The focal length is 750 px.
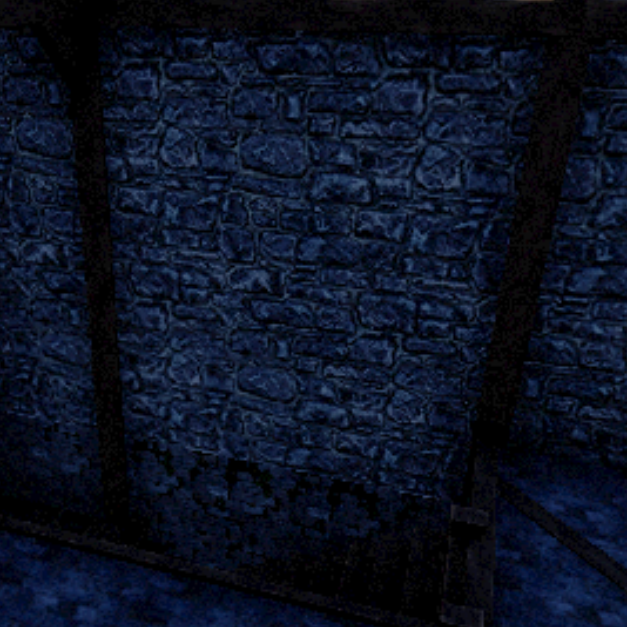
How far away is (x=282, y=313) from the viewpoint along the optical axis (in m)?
9.48

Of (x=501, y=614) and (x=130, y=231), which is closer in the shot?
(x=501, y=614)

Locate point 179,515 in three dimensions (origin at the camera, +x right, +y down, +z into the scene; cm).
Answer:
(-210, 311, 1120)

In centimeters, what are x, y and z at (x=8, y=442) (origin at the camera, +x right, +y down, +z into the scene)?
(-494, 208, 1142)

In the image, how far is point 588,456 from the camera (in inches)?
369

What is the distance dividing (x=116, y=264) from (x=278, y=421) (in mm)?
3027

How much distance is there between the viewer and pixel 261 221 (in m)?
9.06

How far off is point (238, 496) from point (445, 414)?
3.30 m

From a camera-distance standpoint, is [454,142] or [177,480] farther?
[177,480]

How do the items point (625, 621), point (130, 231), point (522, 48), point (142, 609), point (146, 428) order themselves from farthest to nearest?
point (146, 428) > point (130, 231) > point (522, 48) > point (625, 621) > point (142, 609)

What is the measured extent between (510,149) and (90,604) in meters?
6.15

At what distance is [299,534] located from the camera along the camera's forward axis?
1082 cm

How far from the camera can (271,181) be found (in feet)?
29.0

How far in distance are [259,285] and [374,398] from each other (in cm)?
204

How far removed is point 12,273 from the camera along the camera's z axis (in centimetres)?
1013

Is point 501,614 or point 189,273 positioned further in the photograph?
point 189,273

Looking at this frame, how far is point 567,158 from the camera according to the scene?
8.04 meters

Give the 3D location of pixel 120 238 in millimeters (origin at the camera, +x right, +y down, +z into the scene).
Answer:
(-2542, -964, 9551)

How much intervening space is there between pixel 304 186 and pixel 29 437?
6.06 meters

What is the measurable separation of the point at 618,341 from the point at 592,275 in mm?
827

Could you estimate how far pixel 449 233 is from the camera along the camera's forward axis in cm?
866

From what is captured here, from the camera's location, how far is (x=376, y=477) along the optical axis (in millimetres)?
10146

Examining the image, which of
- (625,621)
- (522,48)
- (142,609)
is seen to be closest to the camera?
(142,609)
